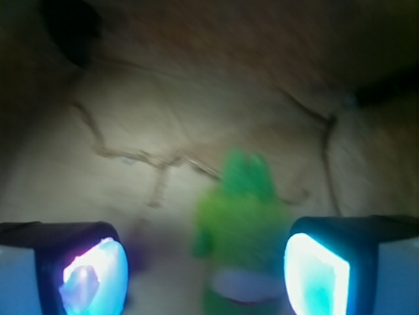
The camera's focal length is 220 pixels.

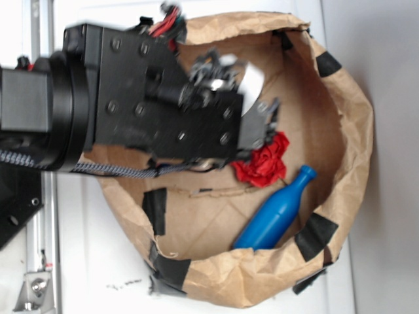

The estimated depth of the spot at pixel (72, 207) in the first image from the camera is 11.0cm.
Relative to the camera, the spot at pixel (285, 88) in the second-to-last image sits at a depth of 12.4cm.
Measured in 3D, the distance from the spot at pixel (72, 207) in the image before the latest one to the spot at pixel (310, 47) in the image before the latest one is 14.3cm.
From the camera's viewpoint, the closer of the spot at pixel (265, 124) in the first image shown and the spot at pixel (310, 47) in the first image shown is the spot at pixel (310, 47) in the first image shown.
